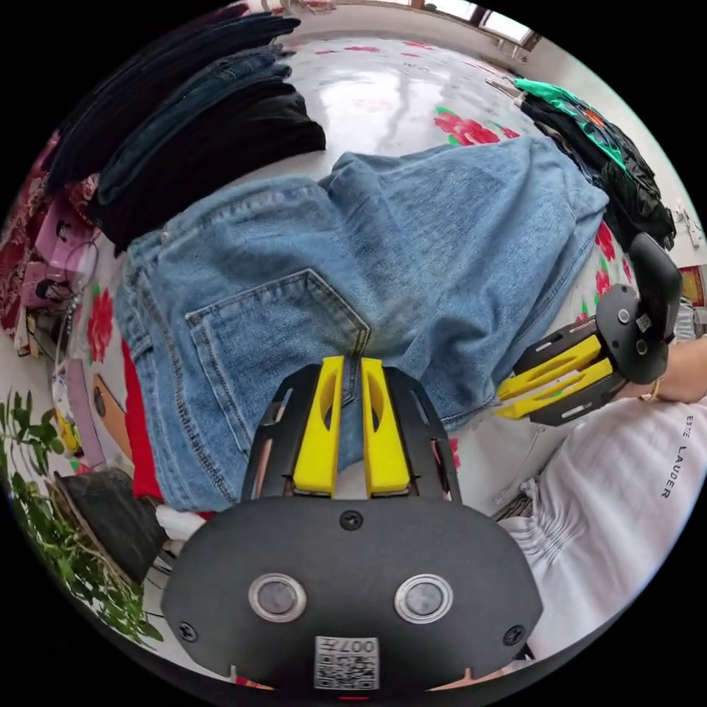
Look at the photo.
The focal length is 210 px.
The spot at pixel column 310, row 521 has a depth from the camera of 44 mm.
